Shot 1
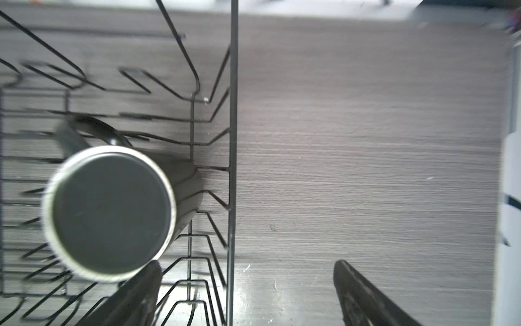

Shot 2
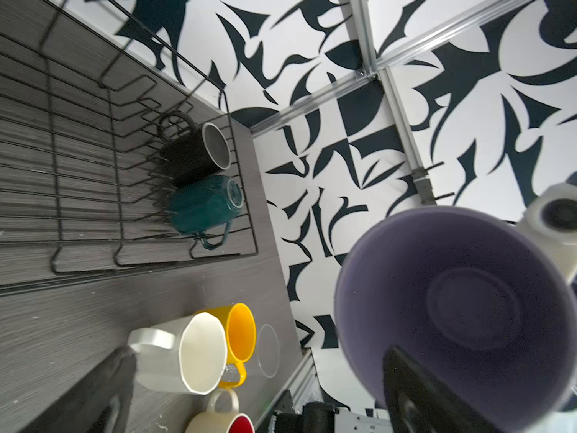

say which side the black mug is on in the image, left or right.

Left

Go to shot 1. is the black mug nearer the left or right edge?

Left

